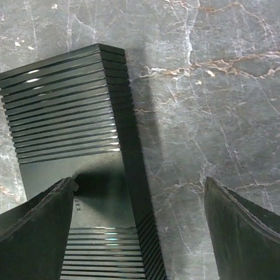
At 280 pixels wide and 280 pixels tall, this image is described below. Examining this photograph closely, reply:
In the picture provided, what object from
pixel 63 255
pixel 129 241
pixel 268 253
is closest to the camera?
pixel 268 253

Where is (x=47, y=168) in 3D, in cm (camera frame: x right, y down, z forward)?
(-5.0, 1.5, 15.7)

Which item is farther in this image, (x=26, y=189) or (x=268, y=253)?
(x=26, y=189)

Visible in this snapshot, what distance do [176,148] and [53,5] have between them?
0.355ft

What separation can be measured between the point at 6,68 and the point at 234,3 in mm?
140

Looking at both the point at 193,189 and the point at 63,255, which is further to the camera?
the point at 193,189

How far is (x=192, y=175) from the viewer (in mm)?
156

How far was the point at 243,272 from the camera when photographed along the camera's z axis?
3.55 inches

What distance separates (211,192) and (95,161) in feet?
0.187

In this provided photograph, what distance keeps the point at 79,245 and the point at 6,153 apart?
0.284 ft

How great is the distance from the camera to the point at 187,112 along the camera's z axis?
0.153 m

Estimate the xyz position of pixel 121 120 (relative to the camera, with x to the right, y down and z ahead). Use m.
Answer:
(-0.009, -0.009, 0.145)

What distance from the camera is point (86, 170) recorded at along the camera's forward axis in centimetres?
14.9

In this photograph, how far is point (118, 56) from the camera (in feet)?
0.503

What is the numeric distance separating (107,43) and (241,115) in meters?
0.080

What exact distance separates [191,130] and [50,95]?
74mm

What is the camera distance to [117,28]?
159 mm

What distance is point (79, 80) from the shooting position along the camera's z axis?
142mm

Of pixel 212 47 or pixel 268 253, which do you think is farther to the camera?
pixel 212 47

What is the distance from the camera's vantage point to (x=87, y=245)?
0.156m

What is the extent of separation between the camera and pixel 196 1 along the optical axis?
143mm

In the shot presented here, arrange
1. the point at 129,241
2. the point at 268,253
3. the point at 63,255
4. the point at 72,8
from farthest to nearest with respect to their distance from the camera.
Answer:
the point at 72,8 → the point at 129,241 → the point at 63,255 → the point at 268,253

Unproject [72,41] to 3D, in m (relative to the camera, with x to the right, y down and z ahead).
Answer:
(-0.039, -0.056, 0.169)
